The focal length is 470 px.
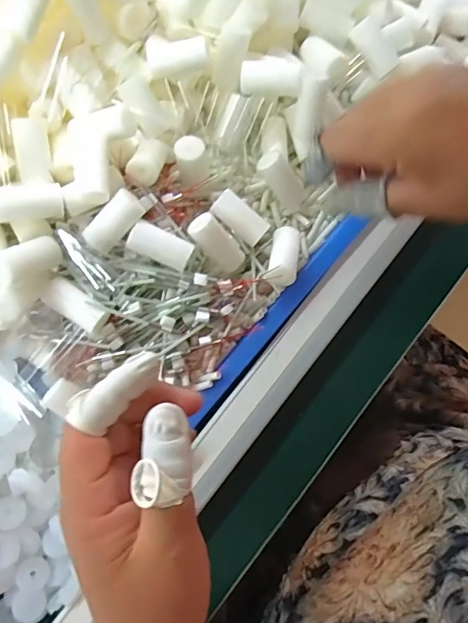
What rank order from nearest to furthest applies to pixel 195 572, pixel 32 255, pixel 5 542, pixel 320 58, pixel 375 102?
pixel 195 572
pixel 375 102
pixel 32 255
pixel 5 542
pixel 320 58

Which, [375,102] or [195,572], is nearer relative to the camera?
[195,572]

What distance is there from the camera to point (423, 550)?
0.250 m

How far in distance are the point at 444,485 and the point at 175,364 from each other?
0.594 feet

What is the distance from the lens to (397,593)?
0.241 meters

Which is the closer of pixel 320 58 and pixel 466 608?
pixel 466 608

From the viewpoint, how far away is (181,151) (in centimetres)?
31.3

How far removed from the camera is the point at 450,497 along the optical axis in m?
0.264

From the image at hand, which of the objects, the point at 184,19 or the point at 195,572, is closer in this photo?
the point at 195,572

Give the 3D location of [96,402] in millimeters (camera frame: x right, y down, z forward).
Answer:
(-62, 41, 214)

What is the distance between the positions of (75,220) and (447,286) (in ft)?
0.909

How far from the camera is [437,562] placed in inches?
9.47

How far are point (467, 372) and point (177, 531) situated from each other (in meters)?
0.380

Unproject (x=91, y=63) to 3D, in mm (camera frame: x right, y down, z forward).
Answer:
(-97, -169, 322)

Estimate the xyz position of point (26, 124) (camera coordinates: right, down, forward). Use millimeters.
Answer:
(-127, -114, 289)

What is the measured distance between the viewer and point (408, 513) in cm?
27.5

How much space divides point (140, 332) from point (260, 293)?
8.9cm

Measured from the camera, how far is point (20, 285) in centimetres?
27.5

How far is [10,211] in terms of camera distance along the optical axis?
0.282m

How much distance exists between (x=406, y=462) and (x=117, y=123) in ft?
1.038

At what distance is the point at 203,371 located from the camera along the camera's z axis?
13.18 inches

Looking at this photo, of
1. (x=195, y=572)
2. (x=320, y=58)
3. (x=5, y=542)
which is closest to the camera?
(x=195, y=572)

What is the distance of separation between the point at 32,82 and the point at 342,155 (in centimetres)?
19.6
